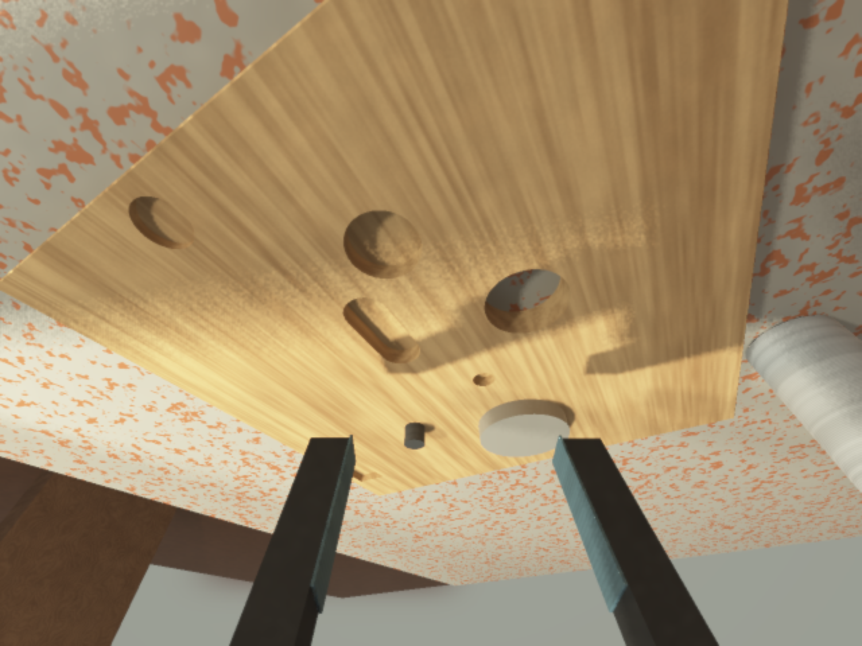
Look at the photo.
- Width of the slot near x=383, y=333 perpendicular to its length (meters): 0.016
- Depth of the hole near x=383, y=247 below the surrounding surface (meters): 0.007
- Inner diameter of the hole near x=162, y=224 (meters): 0.016
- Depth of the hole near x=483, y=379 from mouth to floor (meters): 0.005
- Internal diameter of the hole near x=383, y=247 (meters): 0.024
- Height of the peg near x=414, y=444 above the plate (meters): 0.009
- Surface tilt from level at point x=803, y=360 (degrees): 90
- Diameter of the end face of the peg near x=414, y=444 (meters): 0.010
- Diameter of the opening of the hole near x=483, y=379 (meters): 0.010
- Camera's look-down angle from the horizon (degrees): 46
